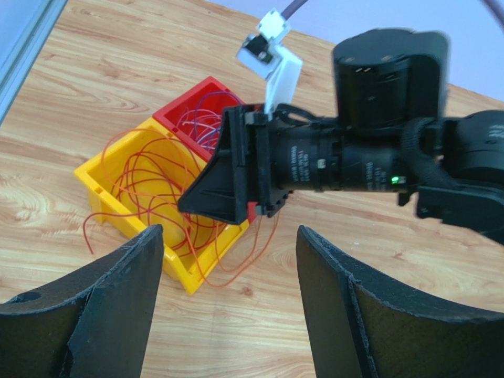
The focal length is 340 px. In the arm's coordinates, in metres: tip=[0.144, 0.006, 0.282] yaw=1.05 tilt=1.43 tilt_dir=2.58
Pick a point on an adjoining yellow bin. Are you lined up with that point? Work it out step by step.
Adjoining yellow bin: pixel (108, 201)
Going straight down, the gripper lands at: (157, 334)
Gap right in the picture ≈ -0.073 m
Gap up in the picture ≈ 0.113 m
Picture right, in the arm's axes = (cos(yaw), sin(yaw)) = (cos(1.05), sin(1.05)) = (0.498, 0.867)
Picture up, in the arm's axes = (-sin(yaw), cos(yaw)) = (-0.867, 0.498)
Move = gap right × picture right + gap up × picture up = -0.073 × (0.498, 0.867) + 0.113 × (-0.867, 0.498) = (-0.134, -0.007) m
Target = tip + move = (0.144, 0.006) + (-0.134, -0.007) = (0.010, -0.001) m
Distance to move = √((-0.134)² + (-0.007)²) = 0.134 m
Lined up (within 0.02 m)? 0.134 ≥ 0.02, so no
